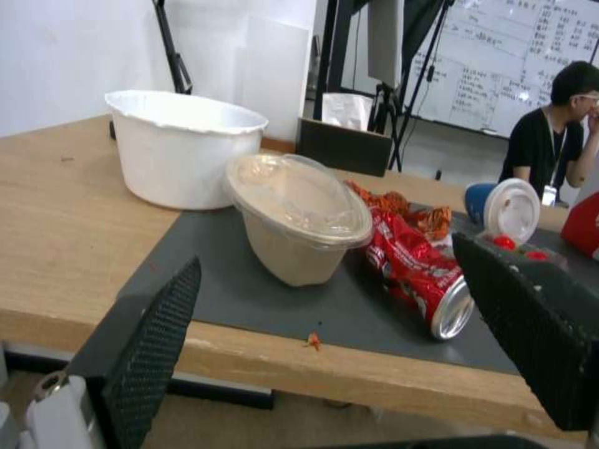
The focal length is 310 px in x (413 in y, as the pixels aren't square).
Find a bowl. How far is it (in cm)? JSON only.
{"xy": [299, 217], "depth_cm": 26.8}
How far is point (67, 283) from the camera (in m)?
0.264
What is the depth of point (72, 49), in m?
0.771
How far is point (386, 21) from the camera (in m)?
1.300
